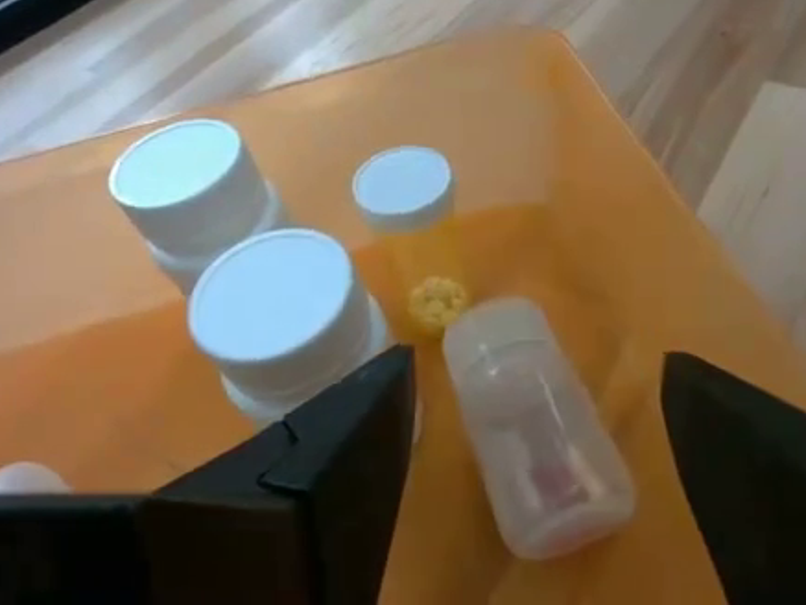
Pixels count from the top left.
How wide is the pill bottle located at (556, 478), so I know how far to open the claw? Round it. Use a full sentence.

Measured across, the pill bottle located at (556, 478) comes to 3 cm.

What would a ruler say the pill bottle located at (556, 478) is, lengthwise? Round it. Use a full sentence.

The physical length of the pill bottle located at (556, 478) comes to roughly 7 cm.

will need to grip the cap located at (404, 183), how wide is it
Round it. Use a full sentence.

The breadth of the cap located at (404, 183) is about 3 cm.

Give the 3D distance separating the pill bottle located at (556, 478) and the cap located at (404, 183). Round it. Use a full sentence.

The actual distance between the pill bottle located at (556, 478) and the cap located at (404, 183) is close to 9 cm.

